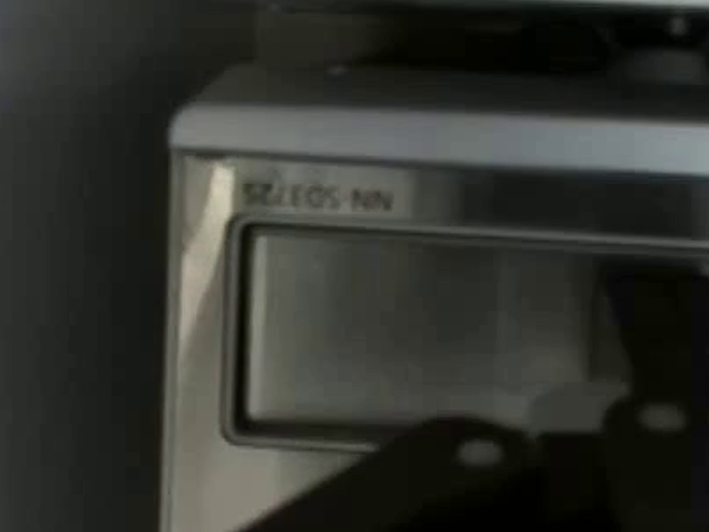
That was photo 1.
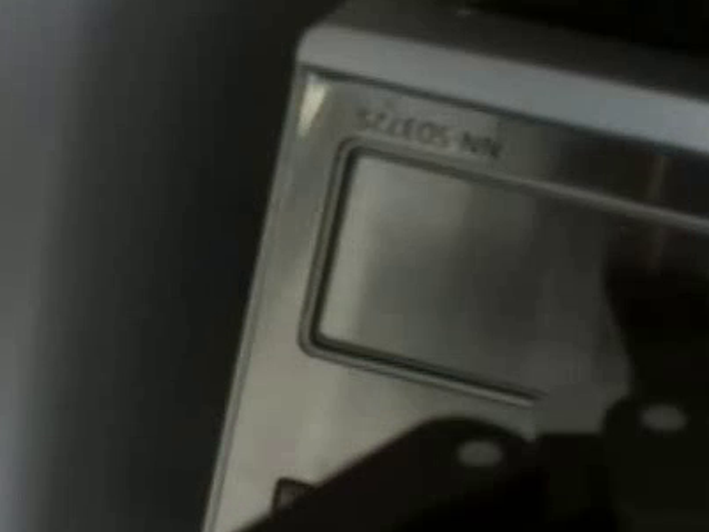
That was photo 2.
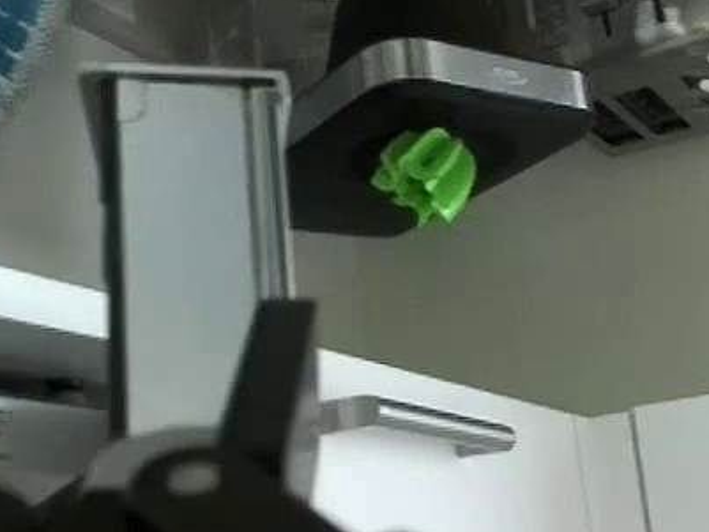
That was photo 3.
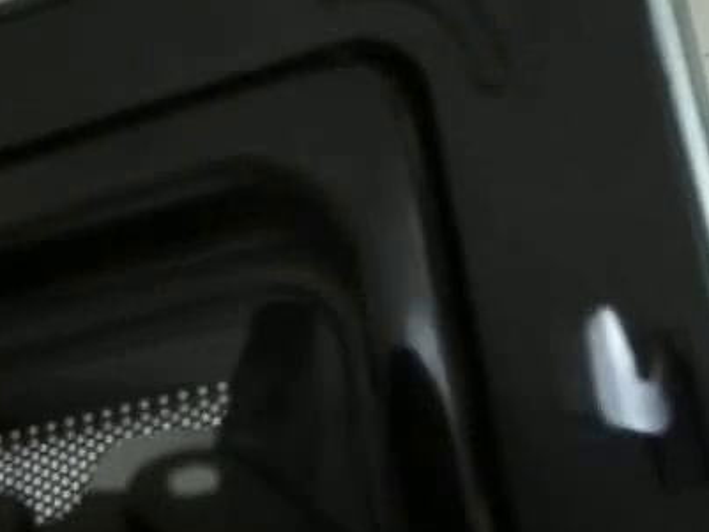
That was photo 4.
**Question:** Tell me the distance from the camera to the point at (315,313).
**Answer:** 15.6 cm

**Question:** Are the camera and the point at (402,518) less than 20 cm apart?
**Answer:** yes

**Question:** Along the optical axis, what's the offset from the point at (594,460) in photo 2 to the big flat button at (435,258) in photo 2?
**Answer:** 4.3 cm

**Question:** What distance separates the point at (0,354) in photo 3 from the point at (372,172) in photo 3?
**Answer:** 37.8 cm

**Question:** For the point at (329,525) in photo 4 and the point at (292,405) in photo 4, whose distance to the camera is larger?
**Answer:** the point at (292,405) in photo 4

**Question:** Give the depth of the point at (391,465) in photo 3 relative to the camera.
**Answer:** 67.8 cm

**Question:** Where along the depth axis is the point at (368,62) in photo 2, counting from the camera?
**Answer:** 16.5 cm

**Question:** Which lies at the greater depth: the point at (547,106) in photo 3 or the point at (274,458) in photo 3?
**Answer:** the point at (547,106) in photo 3

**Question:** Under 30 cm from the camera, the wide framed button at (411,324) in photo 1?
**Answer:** yes

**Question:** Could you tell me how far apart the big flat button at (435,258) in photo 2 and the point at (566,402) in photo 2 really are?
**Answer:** 2.5 cm

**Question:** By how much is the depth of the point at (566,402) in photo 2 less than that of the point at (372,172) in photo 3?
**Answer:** 65.3 cm

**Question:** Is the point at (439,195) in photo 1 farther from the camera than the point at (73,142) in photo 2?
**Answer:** no

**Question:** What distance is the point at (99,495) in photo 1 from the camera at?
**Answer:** 30.2 cm

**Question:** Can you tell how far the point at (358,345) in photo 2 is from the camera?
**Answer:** 17.4 cm

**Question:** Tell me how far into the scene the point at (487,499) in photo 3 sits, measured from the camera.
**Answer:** 77.9 cm

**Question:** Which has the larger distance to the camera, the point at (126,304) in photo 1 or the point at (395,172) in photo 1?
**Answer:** the point at (126,304) in photo 1

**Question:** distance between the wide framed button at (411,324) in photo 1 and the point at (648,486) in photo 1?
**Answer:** 5.6 cm

